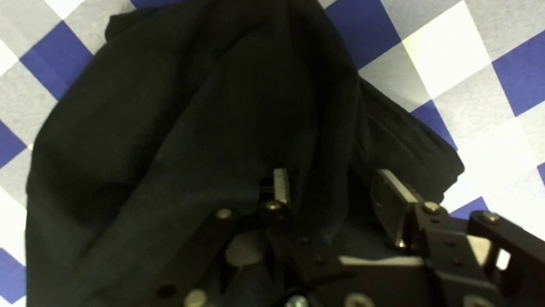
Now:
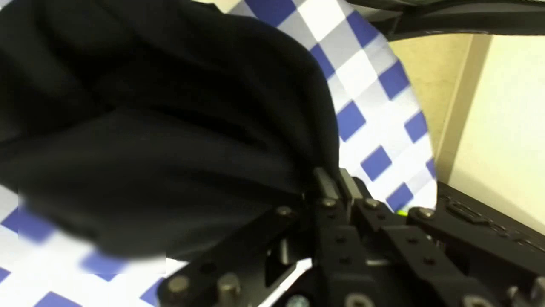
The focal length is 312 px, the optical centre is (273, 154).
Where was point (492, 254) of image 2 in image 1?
on the gripper
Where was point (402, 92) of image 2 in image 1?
out of view
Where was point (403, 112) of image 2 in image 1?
out of view
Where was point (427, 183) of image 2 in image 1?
out of view
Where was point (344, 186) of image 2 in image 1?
on the gripper
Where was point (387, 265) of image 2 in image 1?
on the gripper
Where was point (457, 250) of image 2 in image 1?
on the gripper
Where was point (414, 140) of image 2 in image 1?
out of view
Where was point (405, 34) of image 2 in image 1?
out of view
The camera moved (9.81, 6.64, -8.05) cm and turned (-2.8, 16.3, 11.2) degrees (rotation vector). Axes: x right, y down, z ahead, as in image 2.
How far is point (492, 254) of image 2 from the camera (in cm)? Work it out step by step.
Match in image 1: it moves with the camera, so can't triangulate
Depth: about 9.9 cm
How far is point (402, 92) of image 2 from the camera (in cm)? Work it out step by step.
Match in image 1: out of view, so can't triangulate
Depth: about 39.9 cm
